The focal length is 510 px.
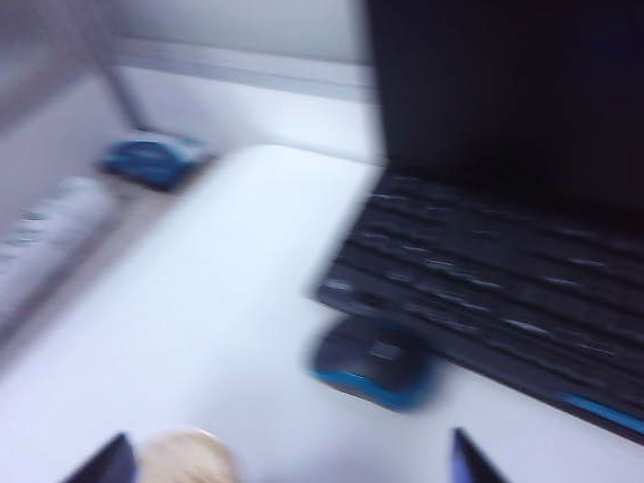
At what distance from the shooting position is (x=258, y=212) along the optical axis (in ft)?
1.78

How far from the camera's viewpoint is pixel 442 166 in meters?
0.39

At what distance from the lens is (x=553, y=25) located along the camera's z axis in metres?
0.26

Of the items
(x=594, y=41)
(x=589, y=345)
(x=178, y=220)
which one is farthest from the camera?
(x=178, y=220)

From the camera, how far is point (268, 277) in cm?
47.7

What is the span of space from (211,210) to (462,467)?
49.7cm

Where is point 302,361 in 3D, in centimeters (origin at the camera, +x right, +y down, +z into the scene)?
(-1.5, 9.6, 41.0)

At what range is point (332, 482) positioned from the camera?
1.117 feet

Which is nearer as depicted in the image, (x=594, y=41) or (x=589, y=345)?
(x=594, y=41)

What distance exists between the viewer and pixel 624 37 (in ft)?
0.81

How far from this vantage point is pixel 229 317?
1.490ft

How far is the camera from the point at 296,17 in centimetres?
49.9

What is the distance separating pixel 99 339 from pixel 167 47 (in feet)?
1.17

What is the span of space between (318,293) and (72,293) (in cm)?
32.1

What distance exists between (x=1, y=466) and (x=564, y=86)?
47.0 cm

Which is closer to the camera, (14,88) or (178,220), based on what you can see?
(178,220)

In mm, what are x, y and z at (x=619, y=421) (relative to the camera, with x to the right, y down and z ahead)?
(181, 110, 307)
